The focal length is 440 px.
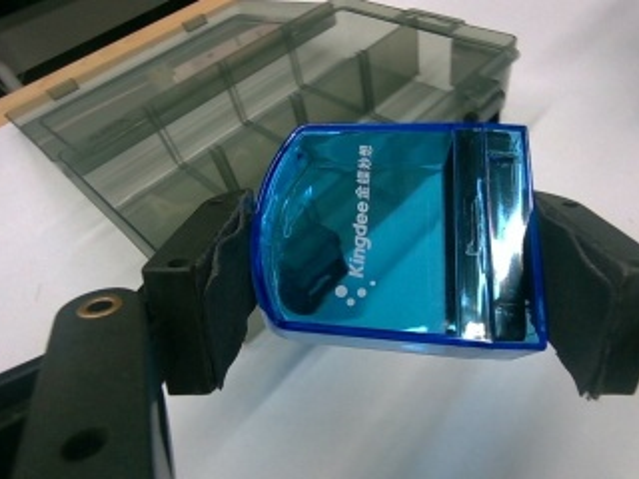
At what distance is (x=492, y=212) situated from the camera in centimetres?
9.2

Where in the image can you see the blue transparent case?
(400, 234)

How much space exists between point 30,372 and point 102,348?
14mm

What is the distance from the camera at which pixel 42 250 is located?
0.24 meters

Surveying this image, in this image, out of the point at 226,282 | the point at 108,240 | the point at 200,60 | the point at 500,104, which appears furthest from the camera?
the point at 200,60

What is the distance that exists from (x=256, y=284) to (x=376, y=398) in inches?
3.19

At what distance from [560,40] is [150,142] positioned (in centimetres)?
27.2

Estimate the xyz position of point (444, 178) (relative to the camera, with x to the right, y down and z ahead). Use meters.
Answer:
(0.029, -0.014, 0.097)

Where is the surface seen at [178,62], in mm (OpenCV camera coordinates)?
(-108, -137, 346)

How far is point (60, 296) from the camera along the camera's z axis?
21.4cm

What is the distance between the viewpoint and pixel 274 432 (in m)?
0.15

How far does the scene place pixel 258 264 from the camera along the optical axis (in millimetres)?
95

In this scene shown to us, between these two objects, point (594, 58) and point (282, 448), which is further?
point (594, 58)

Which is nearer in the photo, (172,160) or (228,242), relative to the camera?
(228,242)

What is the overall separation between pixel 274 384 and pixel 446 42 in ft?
0.67

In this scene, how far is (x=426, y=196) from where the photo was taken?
96 mm

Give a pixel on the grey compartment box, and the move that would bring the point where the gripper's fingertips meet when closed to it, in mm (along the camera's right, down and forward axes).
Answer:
[238, 110], offset (-63, -74, 164)

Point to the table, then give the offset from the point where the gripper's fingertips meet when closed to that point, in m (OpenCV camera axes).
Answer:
(638,110), offset (0.161, -0.067, 0.116)

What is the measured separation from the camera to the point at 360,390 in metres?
0.15

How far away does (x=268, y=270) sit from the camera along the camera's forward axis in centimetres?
9.5
